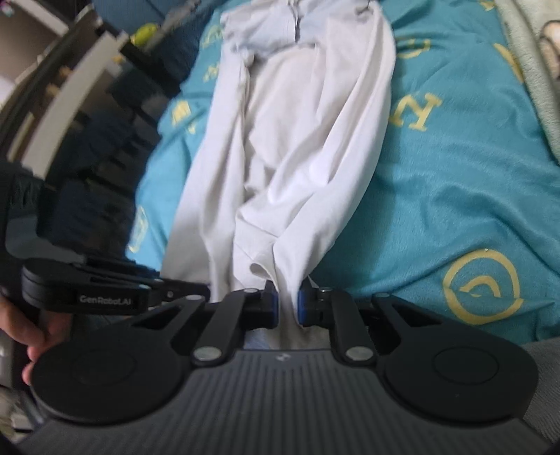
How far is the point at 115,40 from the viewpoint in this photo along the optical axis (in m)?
0.588

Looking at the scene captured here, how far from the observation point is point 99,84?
1110 mm

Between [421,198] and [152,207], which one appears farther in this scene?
[152,207]

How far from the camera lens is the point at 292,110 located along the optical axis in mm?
270

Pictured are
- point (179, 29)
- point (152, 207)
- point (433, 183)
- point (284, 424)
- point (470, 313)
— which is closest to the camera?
point (284, 424)

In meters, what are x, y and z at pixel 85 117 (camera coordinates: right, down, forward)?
(-1.182, -0.592, 1.123)

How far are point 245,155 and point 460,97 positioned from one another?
0.231 m

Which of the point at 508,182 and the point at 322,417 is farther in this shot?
the point at 508,182

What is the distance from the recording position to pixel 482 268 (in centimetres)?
14.9

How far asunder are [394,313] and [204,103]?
44.0cm

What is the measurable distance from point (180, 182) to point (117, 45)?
716 millimetres

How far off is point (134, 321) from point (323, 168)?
158mm

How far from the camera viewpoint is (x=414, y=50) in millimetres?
243

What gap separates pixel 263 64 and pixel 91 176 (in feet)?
3.566

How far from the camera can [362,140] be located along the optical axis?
0.564 feet

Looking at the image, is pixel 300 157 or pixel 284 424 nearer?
pixel 284 424

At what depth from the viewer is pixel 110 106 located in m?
1.244

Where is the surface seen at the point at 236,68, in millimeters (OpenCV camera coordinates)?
(-73, -228, 346)

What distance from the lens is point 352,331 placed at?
6.6cm

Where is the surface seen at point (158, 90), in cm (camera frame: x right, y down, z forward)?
(-65.2, -65.3, 111.4)

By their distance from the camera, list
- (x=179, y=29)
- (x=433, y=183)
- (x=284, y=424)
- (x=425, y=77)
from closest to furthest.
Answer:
(x=284, y=424)
(x=433, y=183)
(x=425, y=77)
(x=179, y=29)

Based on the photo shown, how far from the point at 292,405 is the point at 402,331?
0.039 m

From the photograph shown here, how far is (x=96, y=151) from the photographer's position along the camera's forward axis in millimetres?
968
